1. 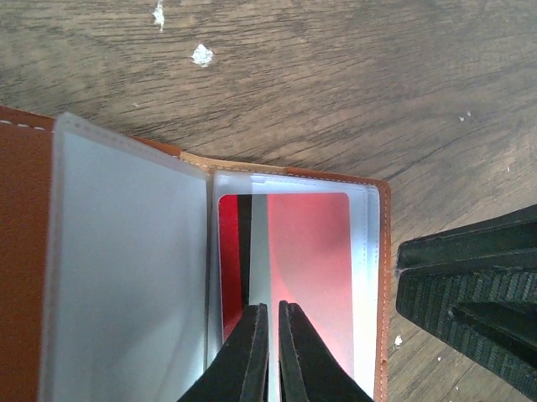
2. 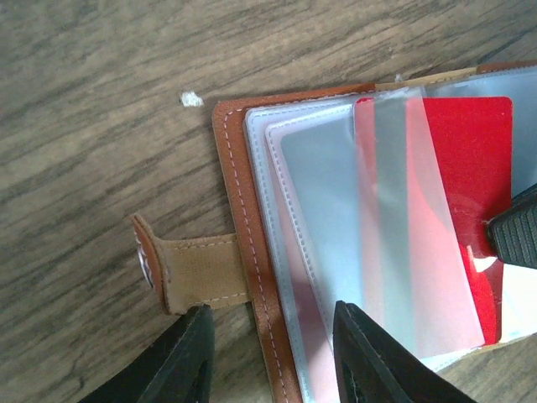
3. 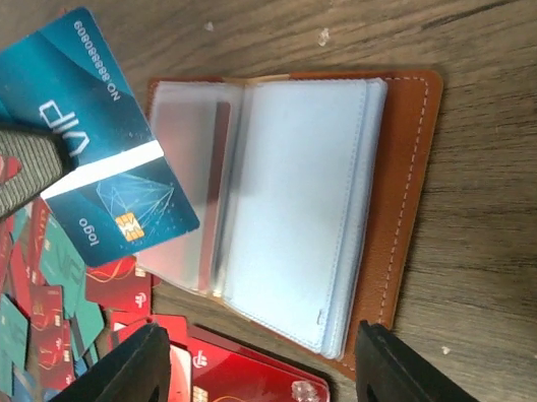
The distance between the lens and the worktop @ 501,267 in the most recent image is 4.4 inches.
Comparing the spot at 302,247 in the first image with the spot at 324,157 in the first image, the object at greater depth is the spot at 324,157 in the first image.
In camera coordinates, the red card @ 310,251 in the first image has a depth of 4.7 inches.
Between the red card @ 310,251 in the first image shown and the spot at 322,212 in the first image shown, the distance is 0.6 inches.
